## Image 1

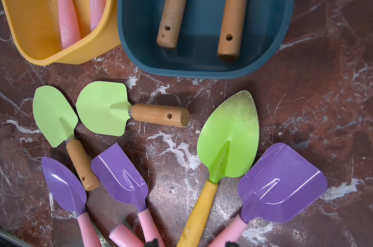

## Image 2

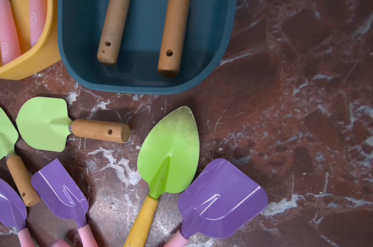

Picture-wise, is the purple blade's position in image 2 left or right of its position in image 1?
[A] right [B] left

[B]

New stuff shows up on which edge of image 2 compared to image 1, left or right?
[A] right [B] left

[A]

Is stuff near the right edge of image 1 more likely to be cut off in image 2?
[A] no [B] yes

[A]

